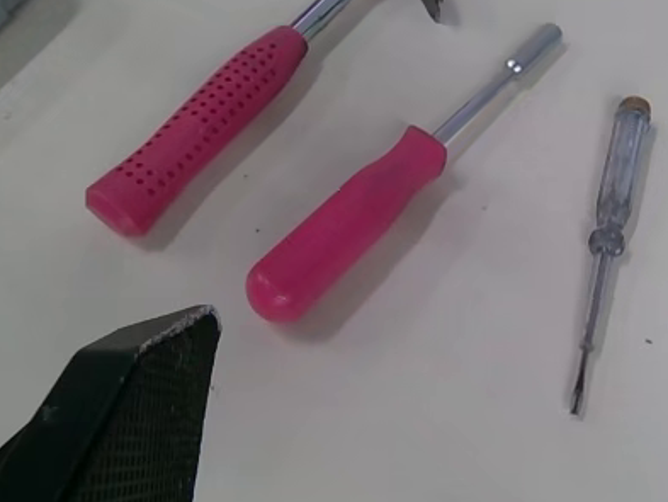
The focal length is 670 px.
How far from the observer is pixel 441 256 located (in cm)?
22.5

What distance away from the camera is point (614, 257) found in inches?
8.79

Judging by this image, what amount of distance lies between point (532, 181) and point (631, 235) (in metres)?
0.040

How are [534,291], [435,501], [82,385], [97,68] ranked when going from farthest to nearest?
[97,68], [534,291], [435,501], [82,385]

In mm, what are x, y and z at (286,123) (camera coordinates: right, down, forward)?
(-17, -47, 251)

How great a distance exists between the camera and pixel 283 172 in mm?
241

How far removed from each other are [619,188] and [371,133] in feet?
0.302

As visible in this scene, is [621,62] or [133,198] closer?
[133,198]

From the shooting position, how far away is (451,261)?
224 mm

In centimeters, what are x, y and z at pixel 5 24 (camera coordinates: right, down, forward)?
(-12.4, -8.6, 26.6)

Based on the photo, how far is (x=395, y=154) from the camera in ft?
0.746

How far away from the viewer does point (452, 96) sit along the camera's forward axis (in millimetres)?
258

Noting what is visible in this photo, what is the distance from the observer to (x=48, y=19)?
0.883 feet

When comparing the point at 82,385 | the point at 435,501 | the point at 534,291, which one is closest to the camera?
the point at 82,385

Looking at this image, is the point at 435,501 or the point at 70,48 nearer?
the point at 435,501

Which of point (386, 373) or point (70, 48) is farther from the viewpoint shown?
point (70, 48)

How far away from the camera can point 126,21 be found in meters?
0.272

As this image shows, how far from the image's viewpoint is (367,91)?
259 millimetres

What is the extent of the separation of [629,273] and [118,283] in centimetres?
17.1

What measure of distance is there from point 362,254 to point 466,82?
0.092m

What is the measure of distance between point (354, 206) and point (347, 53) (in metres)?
0.082

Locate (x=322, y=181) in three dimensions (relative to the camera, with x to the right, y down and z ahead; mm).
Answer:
(-4, -25, 240)

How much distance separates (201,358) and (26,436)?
1.33 inches
